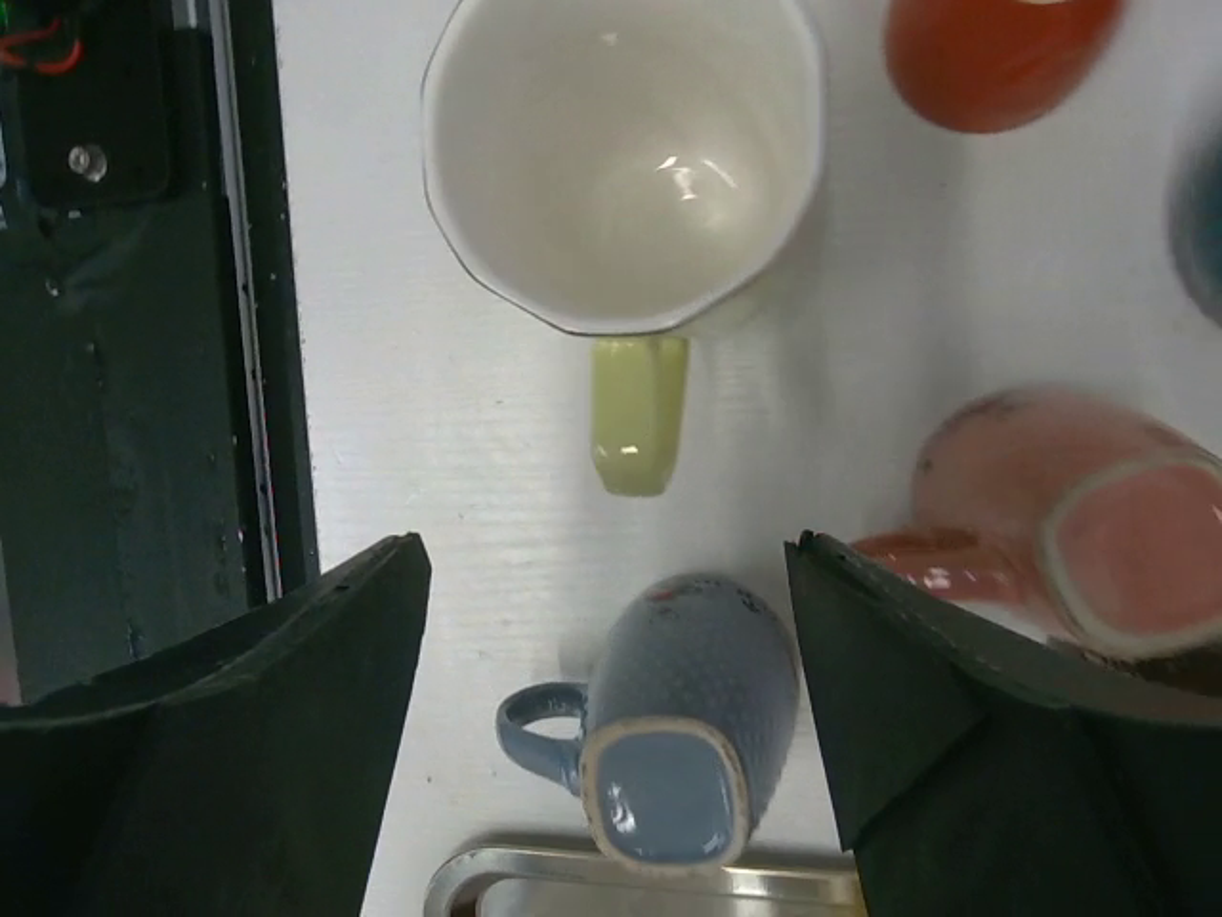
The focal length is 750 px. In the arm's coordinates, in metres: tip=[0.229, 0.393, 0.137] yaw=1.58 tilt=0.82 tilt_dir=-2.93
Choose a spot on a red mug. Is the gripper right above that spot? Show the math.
Red mug: pixel (1062, 507)
Going straight down, the gripper lands at: (681, 489)
Error right in the image: about 0.094 m
Error up in the image: about 0.008 m (measured in the arm's xy plane; from this camera angle, the point appears below the landing spot)
Image right, in the arm's axes = (cos(yaw), sin(yaw)) = (cos(1.58), sin(1.58)) = (-0.009, 1.000)
Image up, in the arm's axes = (-sin(yaw), cos(yaw)) = (-1.000, -0.009)
Move = error right * image right + error up * image up = 0.094 * (-0.009, 1.000) + 0.008 * (-1.000, -0.009) = (-0.009, 0.094) m
Target = tip + move = (0.229, 0.393) + (-0.009, 0.094) = (0.220, 0.487) m
Length of the move = sqrt((-0.009)^2 + 0.094^2) = 0.094 m
Lined up (within 0.02 m)? 0.094 >= 0.02, so no
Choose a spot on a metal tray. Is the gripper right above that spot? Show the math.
Metal tray: pixel (493, 879)
Going straight down, the gripper lands at: (681, 489)
Error right in the image: about -0.073 m
Error up in the image: about -0.158 m
Image right, in the arm's axes = (cos(yaw), sin(yaw)) = (cos(1.58), sin(1.58)) = (-0.009, 1.000)
Image up, in the arm's axes = (-sin(yaw), cos(yaw)) = (-1.000, -0.009)
Move = error right * image right + error up * image up = -0.073 * (-0.009, 1.000) + (-0.158) * (-1.000, -0.009) = (0.159, -0.072) m
Target = tip + move = (0.229, 0.393) + (0.159, -0.072) = (0.388, 0.321) m
Length of the move = sqrt(0.159^2 + (-0.072)^2) = 0.175 m
Lined up (within 0.02 m)? 0.175 >= 0.02, so no
